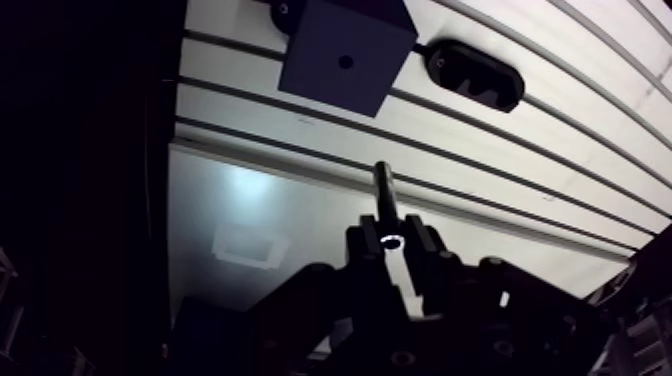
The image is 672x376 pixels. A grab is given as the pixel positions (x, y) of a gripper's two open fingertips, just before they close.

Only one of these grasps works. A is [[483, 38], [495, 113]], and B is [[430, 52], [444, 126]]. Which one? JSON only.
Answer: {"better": "A", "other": "slips"}

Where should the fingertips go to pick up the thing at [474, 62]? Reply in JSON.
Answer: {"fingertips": [[462, 109], [495, 38]]}

